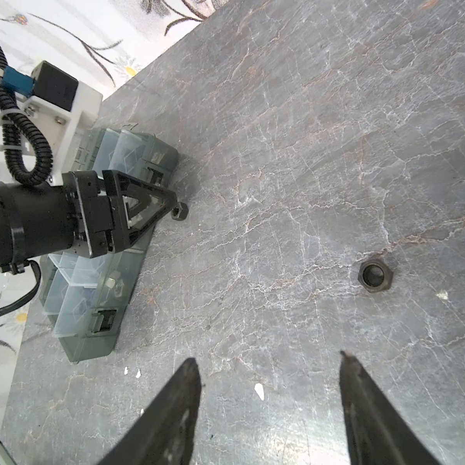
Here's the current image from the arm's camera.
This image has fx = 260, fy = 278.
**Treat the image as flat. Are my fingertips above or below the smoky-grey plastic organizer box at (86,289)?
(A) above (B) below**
(B)

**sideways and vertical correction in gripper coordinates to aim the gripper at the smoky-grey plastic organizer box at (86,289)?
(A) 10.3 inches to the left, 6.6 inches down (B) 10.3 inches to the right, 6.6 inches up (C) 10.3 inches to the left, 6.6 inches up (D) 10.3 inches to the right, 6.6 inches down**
(A)

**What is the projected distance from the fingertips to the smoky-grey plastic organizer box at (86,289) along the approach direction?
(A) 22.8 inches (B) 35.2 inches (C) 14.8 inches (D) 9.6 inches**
(D)

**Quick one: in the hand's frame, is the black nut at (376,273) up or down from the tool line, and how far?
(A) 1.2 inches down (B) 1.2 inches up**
(A)

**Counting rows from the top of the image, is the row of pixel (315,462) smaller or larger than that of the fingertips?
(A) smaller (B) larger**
(B)

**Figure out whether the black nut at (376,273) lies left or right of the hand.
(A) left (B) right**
(B)

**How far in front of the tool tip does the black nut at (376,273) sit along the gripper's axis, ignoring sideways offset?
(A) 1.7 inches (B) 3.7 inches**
(B)

